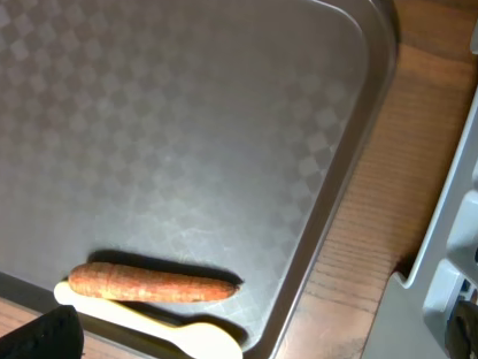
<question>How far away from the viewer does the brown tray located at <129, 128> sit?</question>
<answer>Approximately 26.9 cm.</answer>
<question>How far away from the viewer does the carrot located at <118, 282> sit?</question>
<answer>Approximately 27.3 cm.</answer>
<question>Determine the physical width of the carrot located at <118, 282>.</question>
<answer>That'd be about 2.3 cm.</answer>
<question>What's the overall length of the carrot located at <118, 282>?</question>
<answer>close to 11.8 cm</answer>
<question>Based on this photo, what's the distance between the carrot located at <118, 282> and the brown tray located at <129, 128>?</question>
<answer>approx 11.3 cm</answer>
